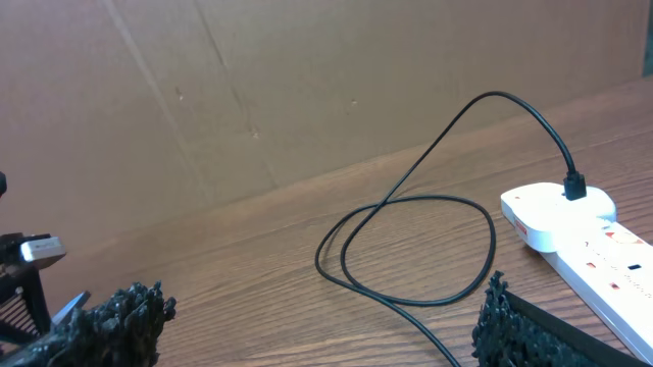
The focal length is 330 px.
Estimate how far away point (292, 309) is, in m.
0.35
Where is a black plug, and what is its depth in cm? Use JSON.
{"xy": [574, 181], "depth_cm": 26.8}
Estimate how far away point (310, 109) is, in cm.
59.4
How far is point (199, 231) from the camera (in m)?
0.60
